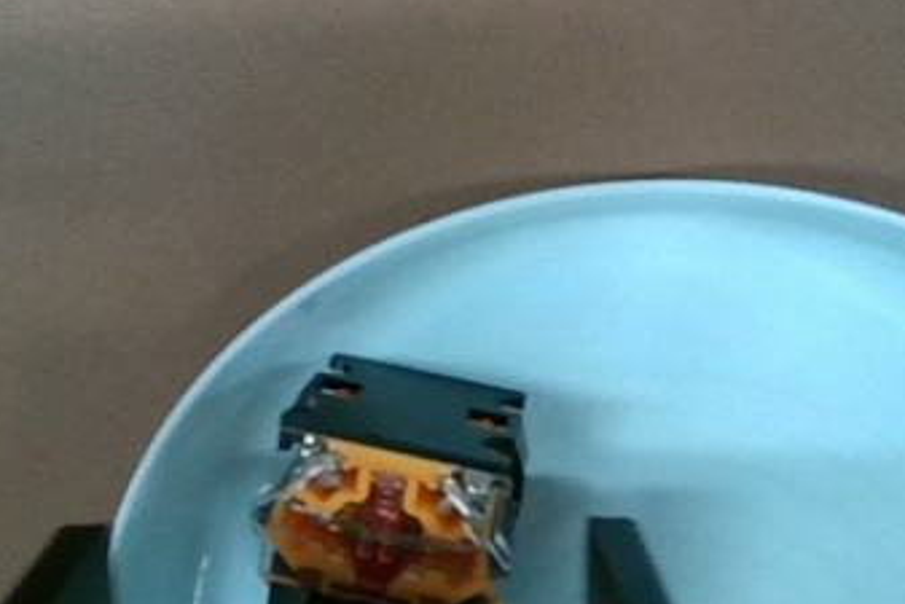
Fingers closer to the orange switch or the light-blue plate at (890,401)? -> the orange switch
